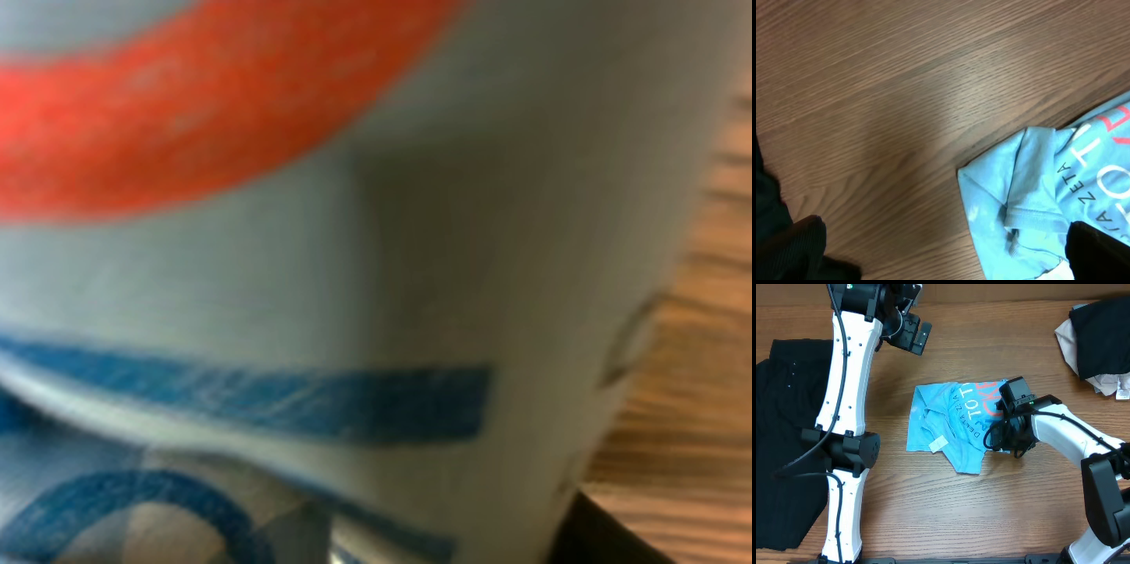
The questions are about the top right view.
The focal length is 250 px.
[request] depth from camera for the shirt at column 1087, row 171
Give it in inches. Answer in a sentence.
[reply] That's 11.6 inches.
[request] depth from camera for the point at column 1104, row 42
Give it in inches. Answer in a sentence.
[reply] That's 11.9 inches.
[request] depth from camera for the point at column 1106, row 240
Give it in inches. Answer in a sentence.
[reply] That's 2.9 inches.
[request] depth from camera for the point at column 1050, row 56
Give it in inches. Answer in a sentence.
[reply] That's 12.0 inches.
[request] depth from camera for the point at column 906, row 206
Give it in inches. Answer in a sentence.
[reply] That's 12.5 inches.
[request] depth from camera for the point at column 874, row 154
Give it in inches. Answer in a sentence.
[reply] That's 12.4 inches.
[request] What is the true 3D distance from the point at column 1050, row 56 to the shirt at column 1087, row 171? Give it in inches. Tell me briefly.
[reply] Roughly 5.7 inches.
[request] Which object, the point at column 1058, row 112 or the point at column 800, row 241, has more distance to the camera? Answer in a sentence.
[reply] My answer is the point at column 1058, row 112.
